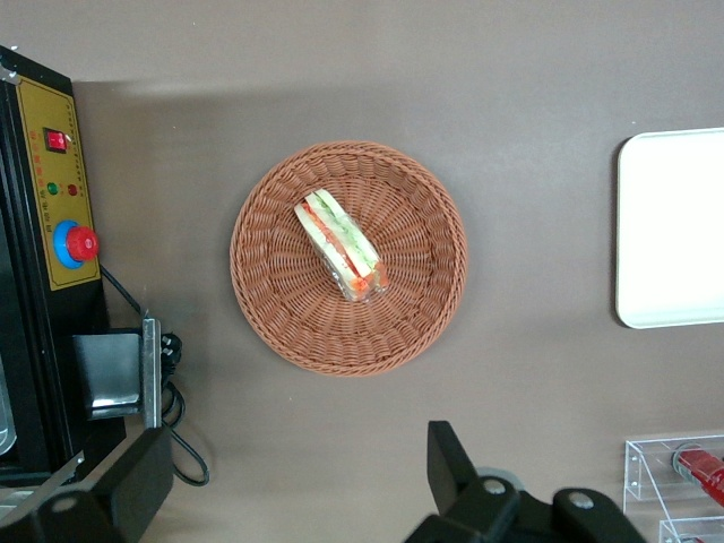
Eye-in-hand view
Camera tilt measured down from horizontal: 83 degrees
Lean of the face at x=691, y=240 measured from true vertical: 90 degrees
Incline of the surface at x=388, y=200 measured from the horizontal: 2 degrees
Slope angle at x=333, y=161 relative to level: 60 degrees
